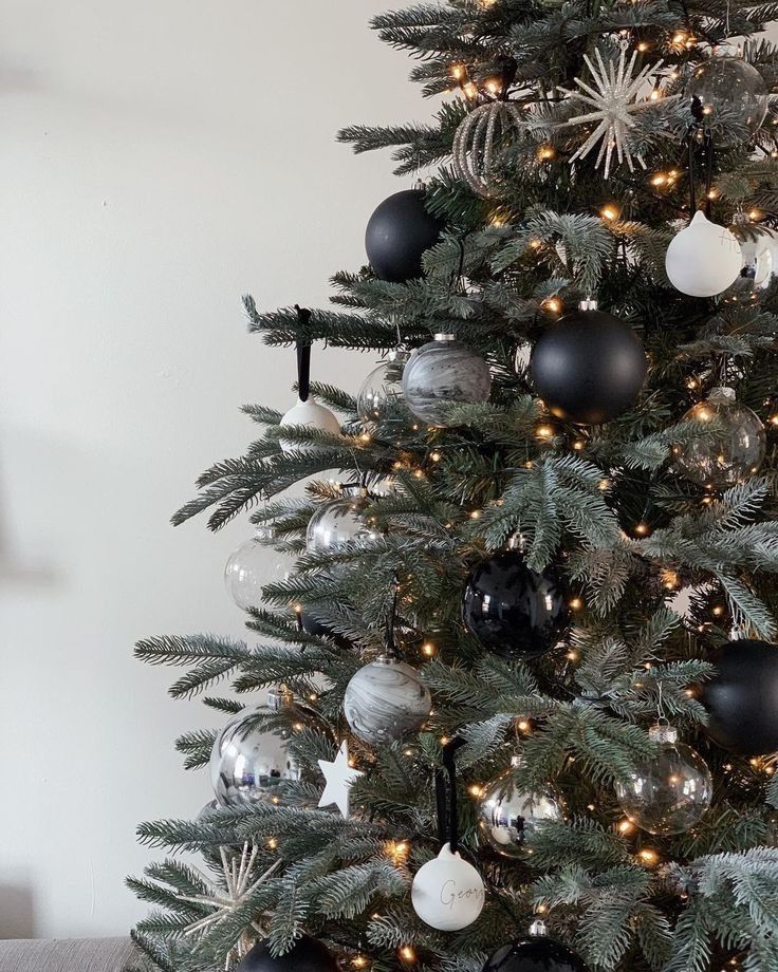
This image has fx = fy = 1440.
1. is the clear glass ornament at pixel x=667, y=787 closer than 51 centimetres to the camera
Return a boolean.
false
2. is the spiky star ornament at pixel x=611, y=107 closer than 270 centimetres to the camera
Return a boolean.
true
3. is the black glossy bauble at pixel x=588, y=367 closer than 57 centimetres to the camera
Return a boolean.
false
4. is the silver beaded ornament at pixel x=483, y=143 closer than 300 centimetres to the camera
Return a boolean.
true
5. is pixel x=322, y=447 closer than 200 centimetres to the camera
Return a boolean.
true
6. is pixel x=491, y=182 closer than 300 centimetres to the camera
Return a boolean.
true
